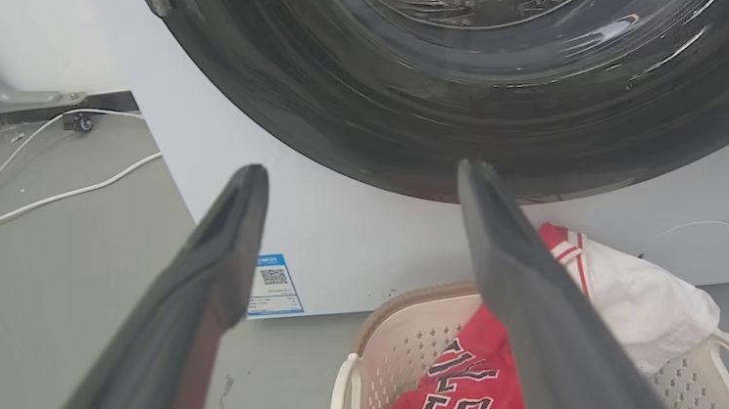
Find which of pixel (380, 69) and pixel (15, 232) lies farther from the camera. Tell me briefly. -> Pixel (15, 232), it's more distant.
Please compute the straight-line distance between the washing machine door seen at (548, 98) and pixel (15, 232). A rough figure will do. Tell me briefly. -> It's about 91 cm.
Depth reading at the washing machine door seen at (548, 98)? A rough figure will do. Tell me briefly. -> I'd say 34 cm.
